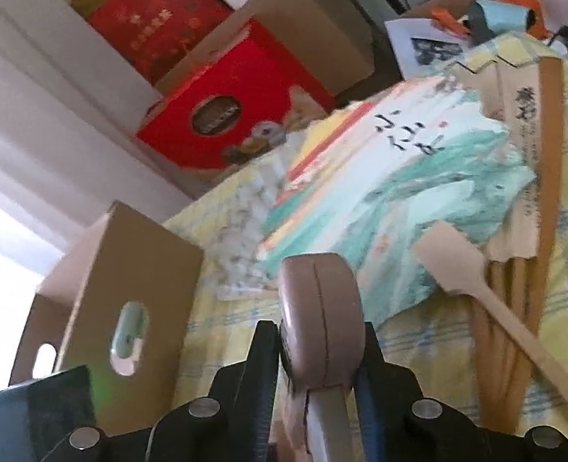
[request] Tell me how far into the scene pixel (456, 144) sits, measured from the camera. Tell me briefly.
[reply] Depth: 22.5 centimetres.
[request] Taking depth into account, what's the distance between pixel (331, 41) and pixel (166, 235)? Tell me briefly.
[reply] Looks like 48.4 centimetres.
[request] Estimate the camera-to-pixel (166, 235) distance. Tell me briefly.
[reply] Close to 38.9 centimetres.
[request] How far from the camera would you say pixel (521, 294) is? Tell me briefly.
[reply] Somewhere near 15.8 centimetres.
